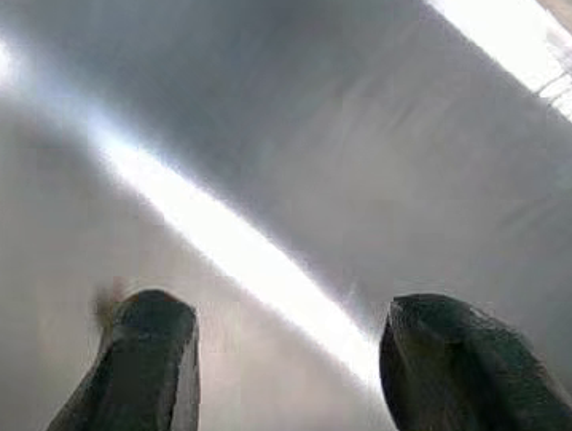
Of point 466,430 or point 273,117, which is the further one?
point 273,117

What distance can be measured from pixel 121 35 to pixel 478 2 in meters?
0.158

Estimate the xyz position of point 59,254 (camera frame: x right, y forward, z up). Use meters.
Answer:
(-0.107, 0.294, -0.018)

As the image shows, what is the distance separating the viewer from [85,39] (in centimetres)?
30.5

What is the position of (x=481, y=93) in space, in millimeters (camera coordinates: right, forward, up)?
(81, 276, 50)

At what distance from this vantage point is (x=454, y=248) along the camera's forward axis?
313mm

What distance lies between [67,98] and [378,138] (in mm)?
154

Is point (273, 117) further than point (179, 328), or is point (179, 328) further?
point (273, 117)

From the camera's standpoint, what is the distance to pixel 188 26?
11.50 inches

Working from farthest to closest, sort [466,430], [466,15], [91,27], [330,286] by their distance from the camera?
[330,286], [91,27], [466,15], [466,430]

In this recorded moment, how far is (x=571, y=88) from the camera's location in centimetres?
27.3

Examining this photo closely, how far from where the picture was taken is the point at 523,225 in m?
0.297

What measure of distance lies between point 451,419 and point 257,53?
238 mm

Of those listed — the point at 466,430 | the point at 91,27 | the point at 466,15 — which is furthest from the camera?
the point at 91,27

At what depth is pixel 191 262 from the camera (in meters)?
0.329

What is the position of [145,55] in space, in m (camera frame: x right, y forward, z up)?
(-0.067, 0.305, 0.076)

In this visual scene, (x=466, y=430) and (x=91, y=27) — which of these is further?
(x=91, y=27)

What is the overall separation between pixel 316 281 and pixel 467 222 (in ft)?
0.280

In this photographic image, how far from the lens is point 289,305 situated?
34.2 cm

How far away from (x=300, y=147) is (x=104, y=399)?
9.87 inches

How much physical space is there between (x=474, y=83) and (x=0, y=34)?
218 mm

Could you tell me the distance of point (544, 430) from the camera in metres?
0.064

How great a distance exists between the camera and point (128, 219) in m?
0.322
